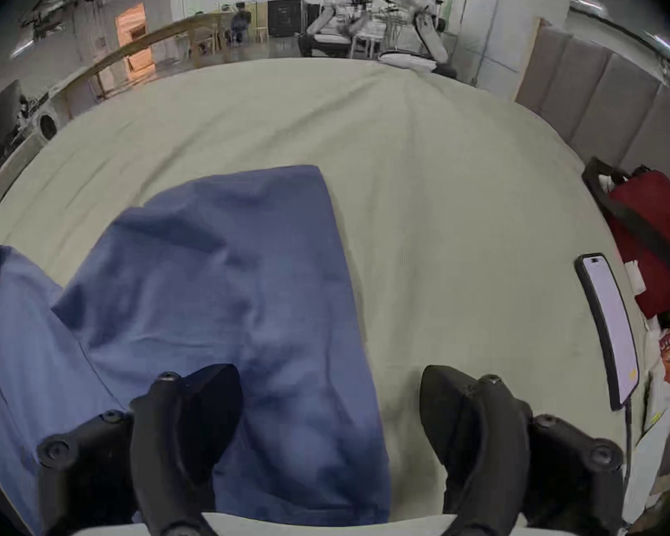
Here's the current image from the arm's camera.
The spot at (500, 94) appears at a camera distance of 61.6in.
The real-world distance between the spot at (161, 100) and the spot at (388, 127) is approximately 18.8in.
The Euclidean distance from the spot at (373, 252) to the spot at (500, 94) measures 111.8in.
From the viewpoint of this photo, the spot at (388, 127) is 9.0in away.
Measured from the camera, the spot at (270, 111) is 9.5in away.
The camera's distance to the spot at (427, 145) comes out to 8.4in.
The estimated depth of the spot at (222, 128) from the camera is 8.5in.
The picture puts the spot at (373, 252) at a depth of 5.5in.
